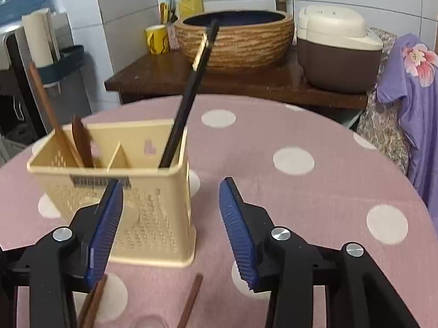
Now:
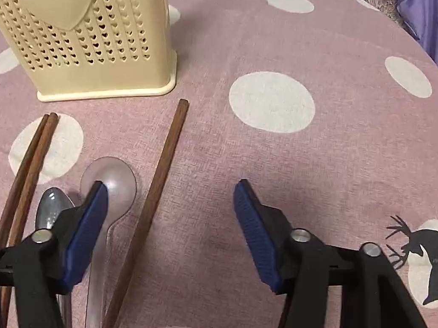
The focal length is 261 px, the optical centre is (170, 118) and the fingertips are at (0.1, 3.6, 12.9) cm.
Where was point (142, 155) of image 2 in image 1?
[169, 312]
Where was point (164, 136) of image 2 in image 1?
[184, 299]
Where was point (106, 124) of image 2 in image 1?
[144, 286]
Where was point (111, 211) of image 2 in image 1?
out of view
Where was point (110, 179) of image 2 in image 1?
[147, 327]
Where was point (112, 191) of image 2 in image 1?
out of view
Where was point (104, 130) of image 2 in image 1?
[142, 290]
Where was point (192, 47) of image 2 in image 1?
[208, 221]
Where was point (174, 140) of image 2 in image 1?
[191, 304]
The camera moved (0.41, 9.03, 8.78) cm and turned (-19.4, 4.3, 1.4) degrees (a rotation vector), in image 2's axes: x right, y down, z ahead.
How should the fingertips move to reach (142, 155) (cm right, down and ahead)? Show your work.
Same point in image 1: (169, 312)
Lens distortion: too large to triangulate
Depth: about 17.4 cm
Right of the camera = (x - centre x) * depth / focal length = (142 - 170) * 17.4 / 261 = -1.9 cm
Down from the camera = (y - centre y) * depth / focal length = (155 - 118) * 17.4 / 261 = 2.5 cm
From the fingertips = (right, down, depth) - fingertips = (-1.9, 2.5, 17.4) - (0.1, 3.6, 12.9) = (-2.0, -1.1, 4.5) cm
If I closed now, would that point be between the fingertips? no
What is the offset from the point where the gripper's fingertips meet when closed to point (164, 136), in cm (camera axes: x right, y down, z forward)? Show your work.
Same point in image 1: (184, 299)
Lens distortion: too large to triangulate
Depth: about 18.4 cm
Right of the camera = (x - centre x) * depth / focal length = (164 - 170) * 18.4 / 261 = -0.4 cm
Down from the camera = (y - centre y) * depth / focal length = (136 - 118) * 18.4 / 261 = 1.3 cm
From the fingertips = (right, down, depth) - fingertips = (-0.4, 1.3, 18.4) - (0.1, 3.6, 12.9) = (-0.5, -2.3, 5.5) cm
If I closed now, would that point be between the fingertips? no
